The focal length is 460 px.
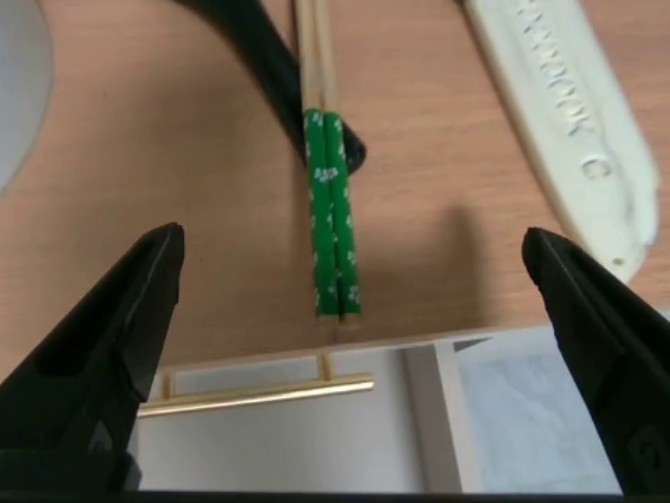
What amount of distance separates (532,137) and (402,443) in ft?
1.43

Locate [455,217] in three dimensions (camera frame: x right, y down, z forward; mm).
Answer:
(42, -12, 159)

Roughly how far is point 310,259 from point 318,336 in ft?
0.08

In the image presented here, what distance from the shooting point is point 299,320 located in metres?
0.15

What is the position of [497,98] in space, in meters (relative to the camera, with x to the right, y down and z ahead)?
(0.062, -0.058, 0.174)

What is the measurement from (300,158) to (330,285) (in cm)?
4.9

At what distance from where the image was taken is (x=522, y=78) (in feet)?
0.56

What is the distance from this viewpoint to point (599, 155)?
164mm

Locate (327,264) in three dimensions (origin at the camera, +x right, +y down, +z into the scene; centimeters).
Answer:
(-0.3, 0.4, 14.9)

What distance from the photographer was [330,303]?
146 mm

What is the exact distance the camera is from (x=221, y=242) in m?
0.15

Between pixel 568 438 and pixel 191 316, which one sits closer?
pixel 191 316

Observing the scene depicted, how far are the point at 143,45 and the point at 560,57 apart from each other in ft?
0.53

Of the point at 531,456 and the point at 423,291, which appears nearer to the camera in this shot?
the point at 423,291

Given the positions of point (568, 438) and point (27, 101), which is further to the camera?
point (568, 438)

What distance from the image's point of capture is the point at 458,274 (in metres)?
0.15

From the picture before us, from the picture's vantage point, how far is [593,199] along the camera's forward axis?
0.520 ft

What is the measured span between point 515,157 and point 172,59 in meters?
0.14

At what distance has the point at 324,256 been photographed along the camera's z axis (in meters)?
0.15

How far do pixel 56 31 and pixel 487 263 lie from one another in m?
0.19

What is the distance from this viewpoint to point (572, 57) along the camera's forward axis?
0.18 m
